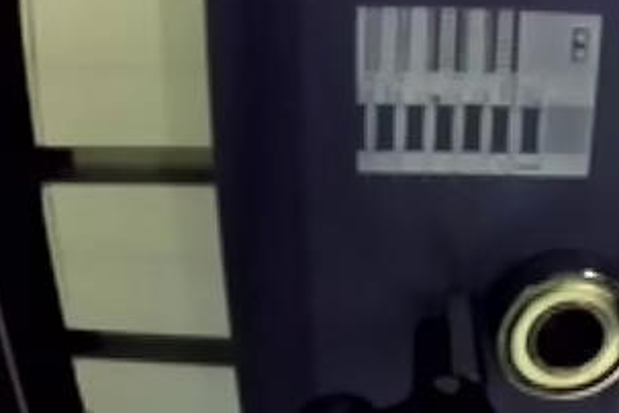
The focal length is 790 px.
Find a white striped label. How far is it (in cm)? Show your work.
Pixel: (479, 90)
Opposite edges: (355, 89), (594, 93)
Span in the image = √((594 − 355)² + (93 − 89)²) = 239 px
True span ≈ 5.0 cm
Depth = focal length × true span / span in the image = 790 × 5.0 / 239 = 16.5 cm
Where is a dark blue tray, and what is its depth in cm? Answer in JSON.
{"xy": [301, 164], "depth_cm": 16.4}
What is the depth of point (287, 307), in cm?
17.5
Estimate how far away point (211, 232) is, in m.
0.178
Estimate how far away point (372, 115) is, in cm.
16.0
